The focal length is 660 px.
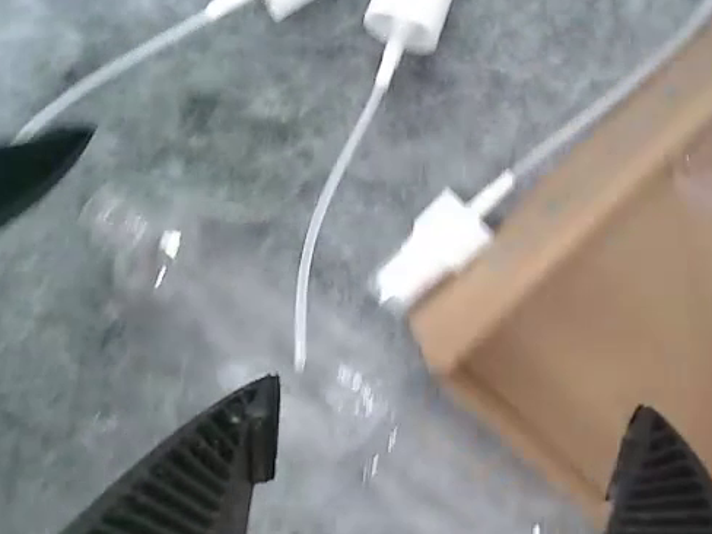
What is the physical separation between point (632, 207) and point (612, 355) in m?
0.057

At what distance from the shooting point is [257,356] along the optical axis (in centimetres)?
24.8

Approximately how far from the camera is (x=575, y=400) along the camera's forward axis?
26.6cm

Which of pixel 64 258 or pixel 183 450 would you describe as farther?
pixel 64 258

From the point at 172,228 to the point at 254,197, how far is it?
0.031 m

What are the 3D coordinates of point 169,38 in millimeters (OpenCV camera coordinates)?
(-63, -77, 226)

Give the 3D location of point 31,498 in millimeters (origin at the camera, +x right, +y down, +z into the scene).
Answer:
(-124, 89, 248)

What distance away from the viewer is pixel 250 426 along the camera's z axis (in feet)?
0.360

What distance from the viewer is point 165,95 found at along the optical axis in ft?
0.750

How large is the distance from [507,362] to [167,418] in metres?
0.133

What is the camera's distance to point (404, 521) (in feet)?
0.864

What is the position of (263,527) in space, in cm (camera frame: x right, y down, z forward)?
(-3.7, 10.4, 26.0)

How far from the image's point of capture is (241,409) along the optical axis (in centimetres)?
11.3

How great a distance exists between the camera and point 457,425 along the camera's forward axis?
257 mm

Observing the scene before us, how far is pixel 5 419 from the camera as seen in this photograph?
241 mm

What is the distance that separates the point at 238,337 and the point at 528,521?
139 millimetres

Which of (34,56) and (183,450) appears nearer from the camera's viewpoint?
(183,450)

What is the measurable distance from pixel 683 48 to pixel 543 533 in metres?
0.191

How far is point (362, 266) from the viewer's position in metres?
0.249

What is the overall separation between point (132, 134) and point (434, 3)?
110mm

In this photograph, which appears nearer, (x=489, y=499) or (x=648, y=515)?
(x=648, y=515)
